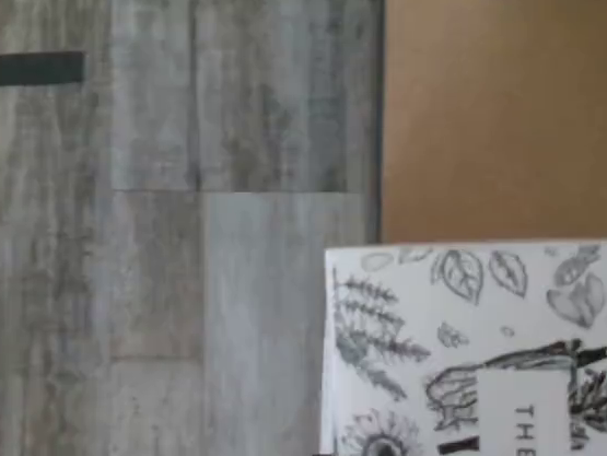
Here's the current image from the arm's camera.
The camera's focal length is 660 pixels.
camera range to point (276,47) (cm): 38.1
Euclidean distance point (57,285) to point (291,250) (cm): 13.7
point (77,338) camera depth (cm): 38.4
point (240,112) depth estimate (cm): 38.1
point (253,156) depth from viewpoint (cm): 38.0
foreground pick, point (464,135) vs point (57,285): point (464,135)
point (291,250) range from camera (cm): 37.8
